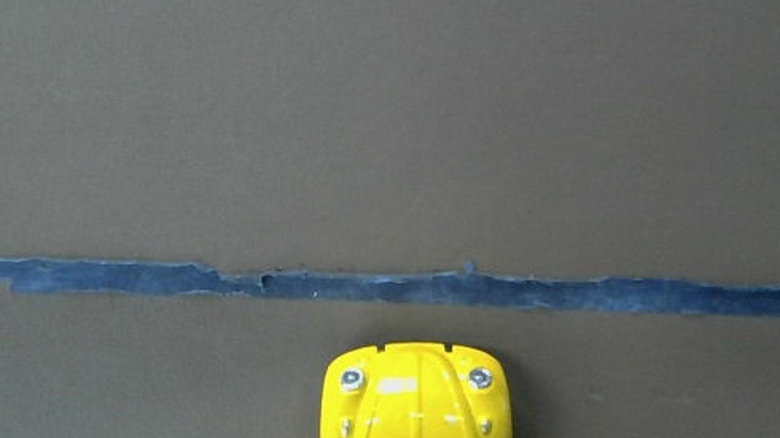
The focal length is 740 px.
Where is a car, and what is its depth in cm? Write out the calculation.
Pixel: (414, 411)
Opposite edges: (320, 430), (511, 430)
Apparent size = 511 − 320 = 191 px
Actual size ≈ 4.7 cm
Distance from the camera = focal length × actual size / apparent size = 740 × 4.7 / 191 = 18.2 cm
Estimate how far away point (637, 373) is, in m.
0.201
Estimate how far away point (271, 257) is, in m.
0.196
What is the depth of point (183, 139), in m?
0.192
